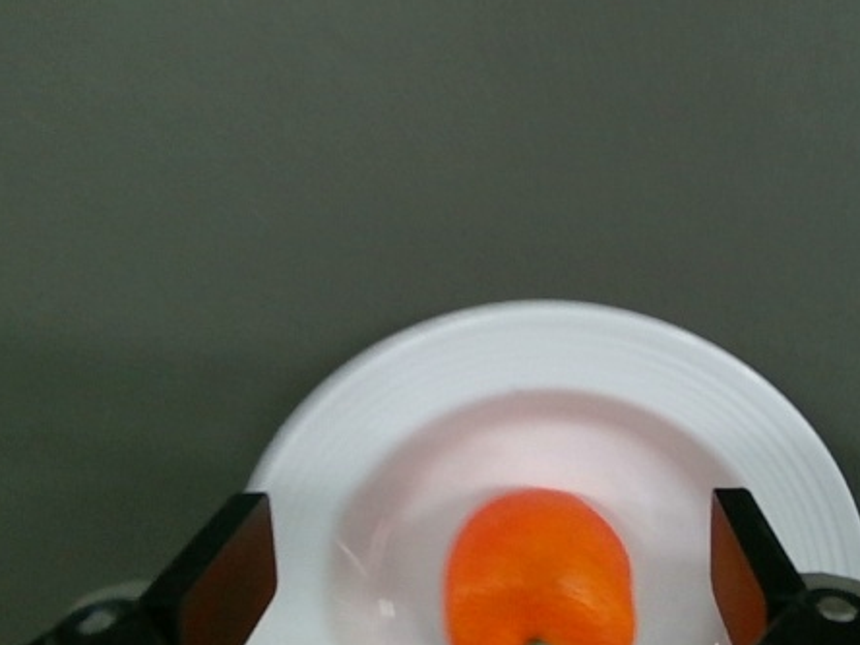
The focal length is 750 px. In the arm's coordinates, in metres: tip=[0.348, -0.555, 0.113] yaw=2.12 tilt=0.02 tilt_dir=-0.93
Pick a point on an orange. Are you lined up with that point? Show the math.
Orange: at (539, 568)
Where the gripper would land: (518, 412)
Error right in the image ≈ 0.007 m
Error up in the image ≈ -0.043 m
Image right, in the arm's axes = (cos(yaw), sin(yaw)) = (cos(2.12), sin(2.12)) = (-0.522, 0.853)
Image up, in the arm's axes = (-sin(yaw), cos(yaw)) = (-0.853, -0.522)
Move = error right × image right + error up × image up = 0.007 × (-0.522, 0.853) + (-0.043) × (-0.853, -0.522) = (0.033, 0.028) m
New position = tip + move = (0.348, -0.555) + (0.033, 0.028) = (0.381, -0.527) m
Distance to move = √(0.033² + 0.028²) = 0.043 m
Lined up (within 0.02 m)? 0.043 ≥ 0.02, so no
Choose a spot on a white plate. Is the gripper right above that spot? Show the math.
White plate: at (603, 403)
Where the gripper would land: (518, 412)
Error right in the image ≈ 0.029 m
Error up in the image ≈ 0.003 m
Image right, in the arm's axes = (cos(yaw), sin(yaw)) = (cos(2.12), sin(2.12)) = (-0.522, 0.853)
Image up, in the arm's axes = (-sin(yaw), cos(yaw)) = (-0.853, -0.522)
Move = error right × image right + error up × image up = 0.029 × (-0.522, 0.853) + 0.003 × (-0.853, -0.522) = (-0.018, 0.023) m
New position = tip + move = (0.348, -0.555) + (-0.018, 0.023) = (0.330, -0.532) m
Distance to move = √((-0.018)² + 0.023²) = 0.029 m
Lined up (within 0.02 m)? 0.029 ≥ 0.02, so no
